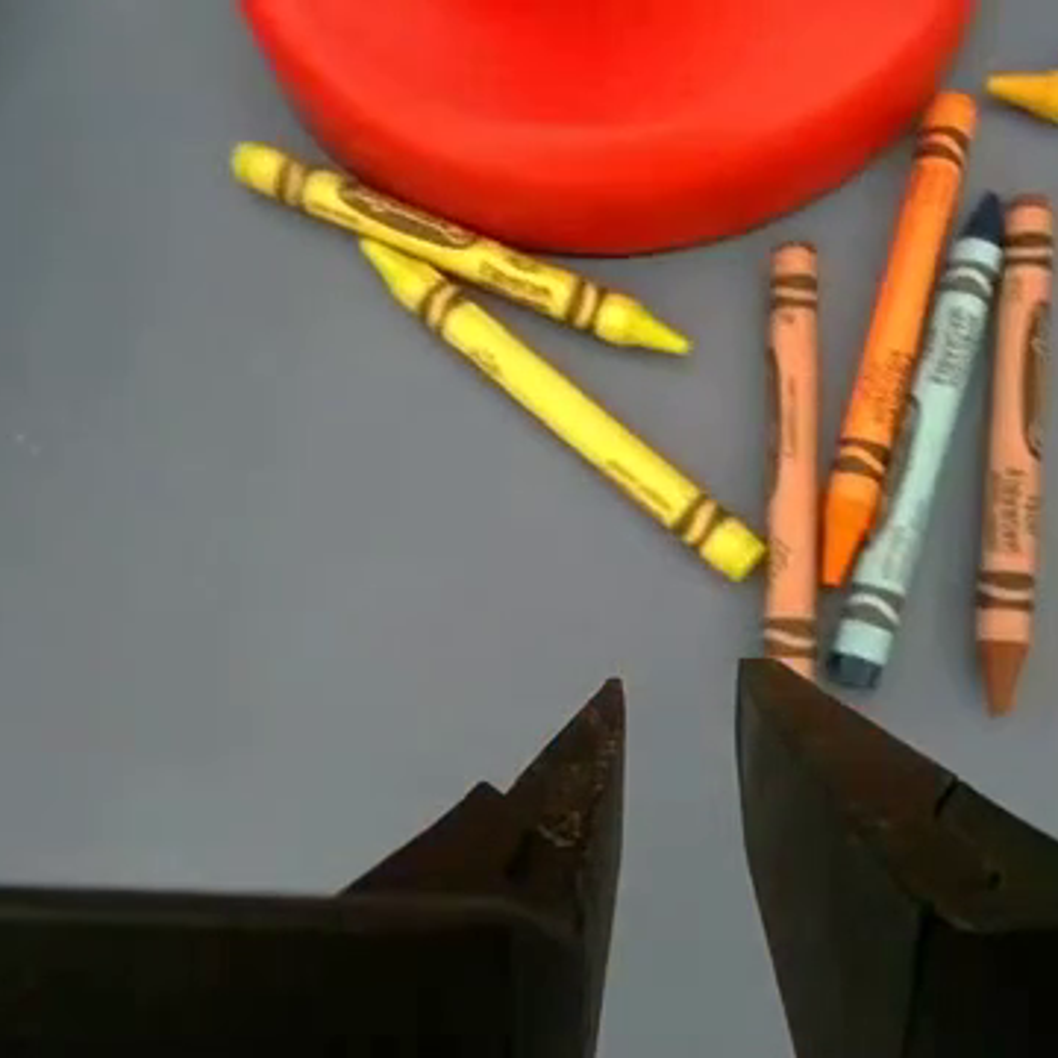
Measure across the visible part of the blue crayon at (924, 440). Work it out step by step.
Physical size: about 9.1 cm
Edges: (852, 685), (997, 197)
Size in pixels = sqrt((997 - 852)^2 + (685 - 197)^2) = 509 px
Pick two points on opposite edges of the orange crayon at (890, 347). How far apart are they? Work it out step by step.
Physical size: about 9.2 cm
Edges: (829, 586), (955, 96)
Size in pixels = sqrt((955 - 829)^2 + (586 - 96)^2) = 506 px
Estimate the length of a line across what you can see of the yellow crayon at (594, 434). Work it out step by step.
Physical size: about 9.2 cm
Edges: (362, 242), (754, 566)
Size in pixels = sqrt((754 - 362)^2 + (566 - 242)^2) = 509 px
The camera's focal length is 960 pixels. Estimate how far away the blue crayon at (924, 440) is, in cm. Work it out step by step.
Distance from the camera = focal length * physical size / size in pixels = 960 * 9.1 / 509 = 17.2 cm
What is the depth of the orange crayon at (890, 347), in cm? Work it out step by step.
Distance from the camera = focal length * physical size / size in pixels = 960 * 9.2 / 506 = 17.5 cm
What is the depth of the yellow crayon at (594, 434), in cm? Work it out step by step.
Distance from the camera = focal length * physical size / size in pixels = 960 * 9.2 / 509 = 17.4 cm
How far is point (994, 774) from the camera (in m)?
0.156
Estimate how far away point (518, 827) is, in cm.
6.7
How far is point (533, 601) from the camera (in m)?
0.166
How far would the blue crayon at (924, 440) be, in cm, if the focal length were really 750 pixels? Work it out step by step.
Distance from the camera = focal length * physical size / size in pixels = 750 * 9.1 / 509 = 13.4 cm
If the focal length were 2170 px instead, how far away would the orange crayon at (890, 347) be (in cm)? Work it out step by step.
Distance from the camera = focal length * physical size / size in pixels = 2170 * 9.2 / 506 = 39.5 cm
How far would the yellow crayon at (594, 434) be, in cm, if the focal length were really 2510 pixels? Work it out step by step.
Distance from the camera = focal length * physical size / size in pixels = 2510 * 9.2 / 509 = 45.4 cm
